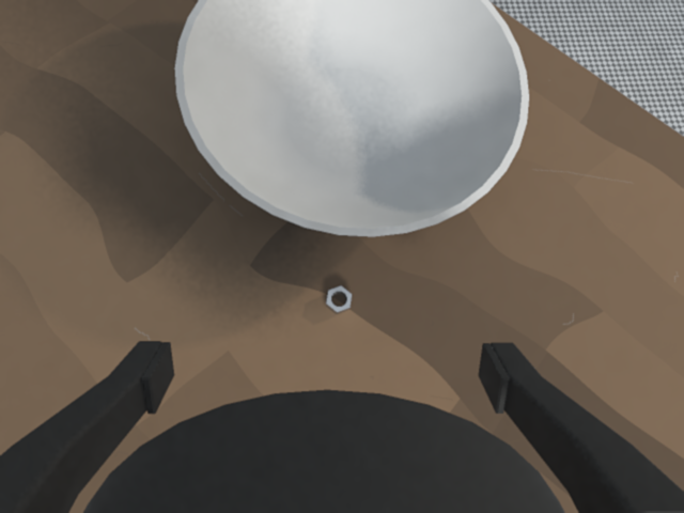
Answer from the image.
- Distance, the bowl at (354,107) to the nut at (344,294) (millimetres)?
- 89 mm
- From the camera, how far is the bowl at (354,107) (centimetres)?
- 23.2 cm
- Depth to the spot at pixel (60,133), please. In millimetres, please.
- 218 mm
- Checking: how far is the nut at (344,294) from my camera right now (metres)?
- 0.205 m
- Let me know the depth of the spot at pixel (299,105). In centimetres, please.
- 23.0 cm
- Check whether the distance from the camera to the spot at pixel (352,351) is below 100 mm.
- no
